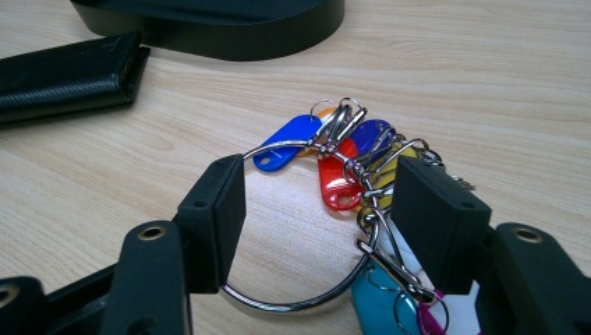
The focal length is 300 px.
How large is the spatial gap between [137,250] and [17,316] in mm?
19

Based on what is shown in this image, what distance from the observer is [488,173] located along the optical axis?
154 millimetres

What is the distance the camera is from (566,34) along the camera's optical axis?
22.4cm

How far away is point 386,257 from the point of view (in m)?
0.122

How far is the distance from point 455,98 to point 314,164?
104mm

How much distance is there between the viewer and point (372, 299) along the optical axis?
0.114 metres

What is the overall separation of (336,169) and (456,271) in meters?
0.086

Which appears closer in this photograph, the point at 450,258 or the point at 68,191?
the point at 450,258

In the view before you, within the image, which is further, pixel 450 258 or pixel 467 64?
pixel 467 64

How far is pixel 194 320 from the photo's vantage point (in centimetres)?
12.3

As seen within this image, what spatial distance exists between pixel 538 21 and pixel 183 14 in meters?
0.319

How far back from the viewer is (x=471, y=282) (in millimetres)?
75

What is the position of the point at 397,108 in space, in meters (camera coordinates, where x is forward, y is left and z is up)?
(0.191, -0.065, 0.037)

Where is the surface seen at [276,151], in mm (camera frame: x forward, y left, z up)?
(170, 10, 9)

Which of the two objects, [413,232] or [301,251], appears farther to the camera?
[301,251]

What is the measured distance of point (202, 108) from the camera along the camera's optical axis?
0.210 metres

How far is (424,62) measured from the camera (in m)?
0.219
